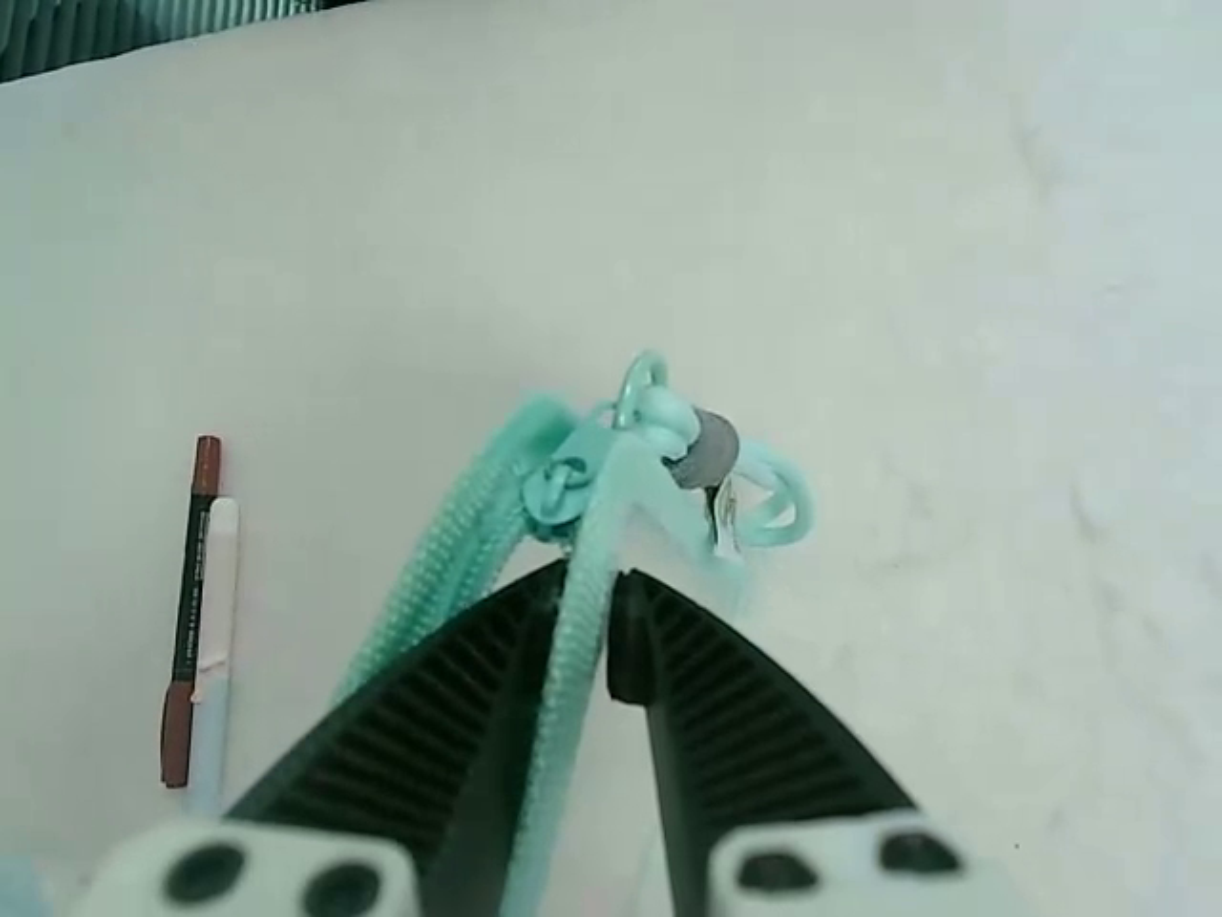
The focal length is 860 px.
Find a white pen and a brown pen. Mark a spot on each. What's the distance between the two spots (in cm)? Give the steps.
White pen: pixel (218, 606), depth ~ 31.8 cm
Brown pen: pixel (205, 482), depth ~ 31.7 cm
Gap in the image plane ~ 4.6 cm
Depth gap = 31.8 - 31.7 = 0.1 cm
Straight-line distance = sqrt(gap in the image plane**2 + depth gap**2) = sqrt(4.6**2 + 0.1**2) = 4.6 cm
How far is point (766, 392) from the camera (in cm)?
28.4
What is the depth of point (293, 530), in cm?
31.5
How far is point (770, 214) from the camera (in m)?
0.289
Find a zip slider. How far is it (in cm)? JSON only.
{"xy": [558, 491], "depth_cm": 14.2}
